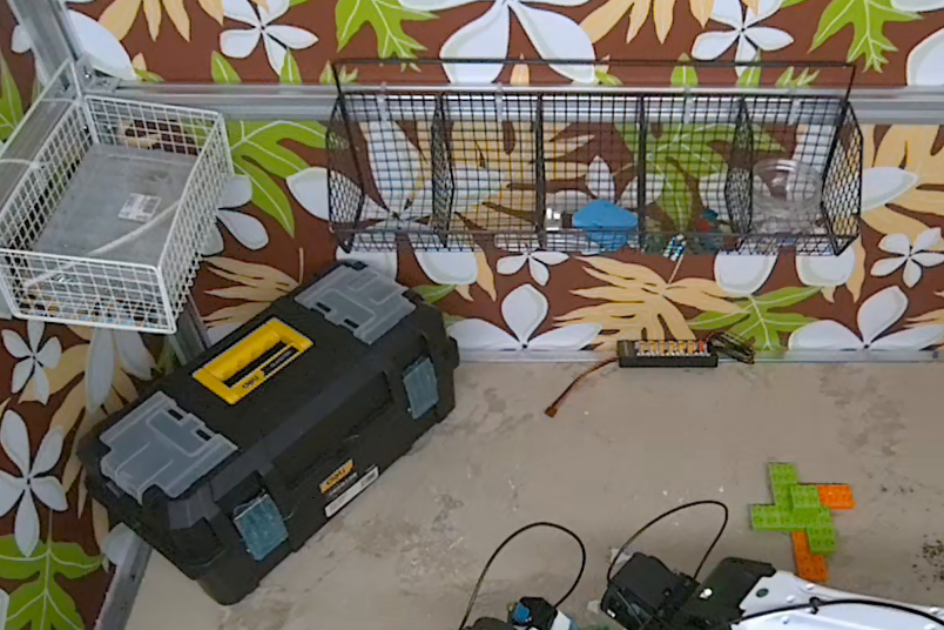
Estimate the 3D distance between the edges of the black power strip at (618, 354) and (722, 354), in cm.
14.8
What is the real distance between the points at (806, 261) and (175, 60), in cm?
79.2
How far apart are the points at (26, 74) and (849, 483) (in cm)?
103.6
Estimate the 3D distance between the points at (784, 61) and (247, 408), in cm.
69.7
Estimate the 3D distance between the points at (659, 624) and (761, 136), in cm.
57.6
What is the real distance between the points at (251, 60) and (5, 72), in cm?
23.2
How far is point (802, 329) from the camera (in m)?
1.244
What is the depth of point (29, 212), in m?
0.824
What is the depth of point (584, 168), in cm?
100.2
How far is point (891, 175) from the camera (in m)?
1.038
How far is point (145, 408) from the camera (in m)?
0.928
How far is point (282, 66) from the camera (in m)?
0.934
